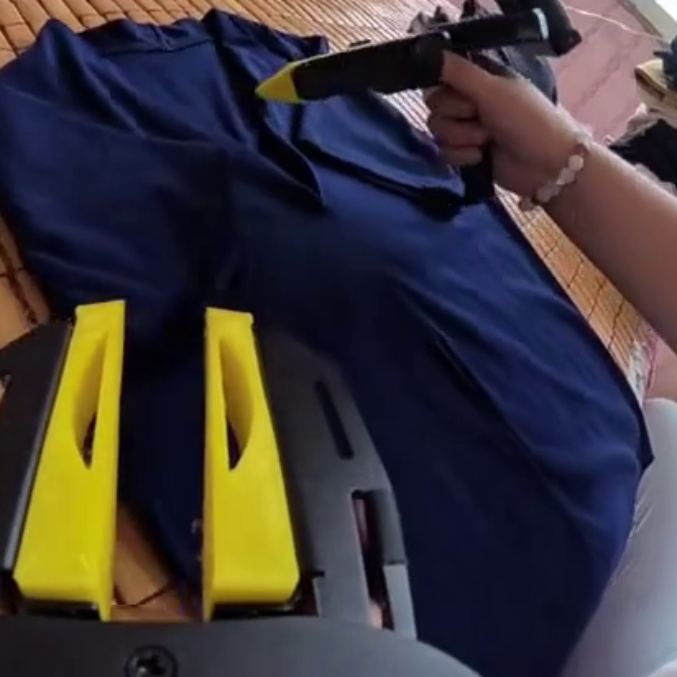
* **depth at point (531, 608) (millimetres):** 272
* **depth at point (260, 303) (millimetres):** 259
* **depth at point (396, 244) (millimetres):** 356
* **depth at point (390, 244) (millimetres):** 349
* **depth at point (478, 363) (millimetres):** 342
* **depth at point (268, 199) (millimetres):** 303
